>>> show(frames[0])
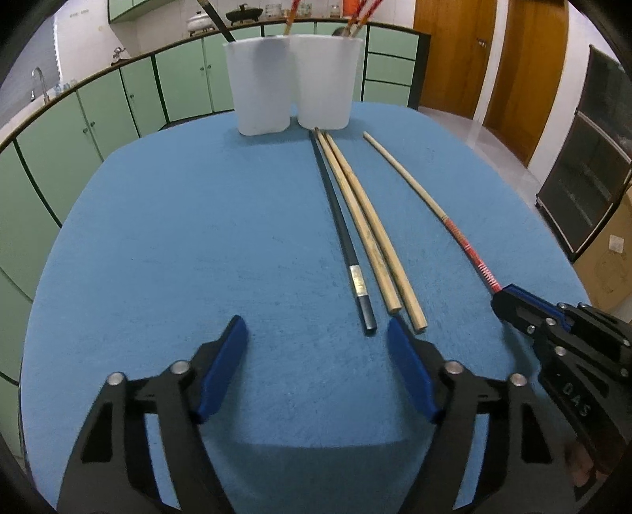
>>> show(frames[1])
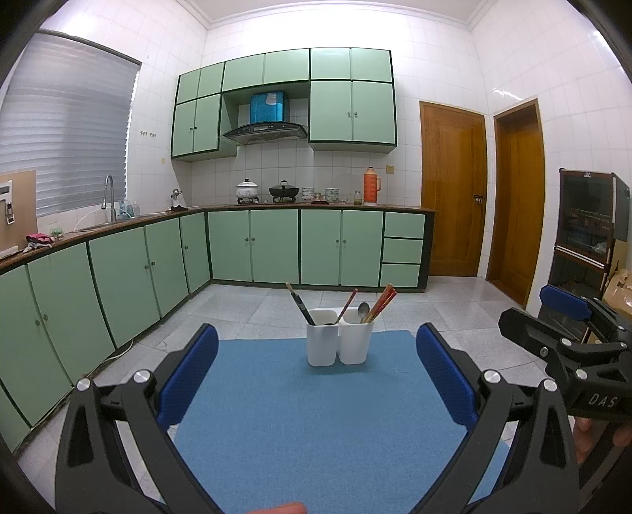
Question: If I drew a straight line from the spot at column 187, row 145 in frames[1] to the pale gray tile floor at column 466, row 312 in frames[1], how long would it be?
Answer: Roughly 121.5 inches.

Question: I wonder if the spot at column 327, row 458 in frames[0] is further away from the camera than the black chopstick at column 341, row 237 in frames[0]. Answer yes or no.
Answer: No.

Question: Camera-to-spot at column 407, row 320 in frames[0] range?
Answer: Depth: 4.9 inches.

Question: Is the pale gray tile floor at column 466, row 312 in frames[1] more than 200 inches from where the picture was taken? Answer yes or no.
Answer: No.

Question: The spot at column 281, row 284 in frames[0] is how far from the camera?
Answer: I'd estimate 5.4 inches.

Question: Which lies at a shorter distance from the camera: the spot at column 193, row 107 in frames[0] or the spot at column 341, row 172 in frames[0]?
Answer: I'd say the spot at column 341, row 172 in frames[0].

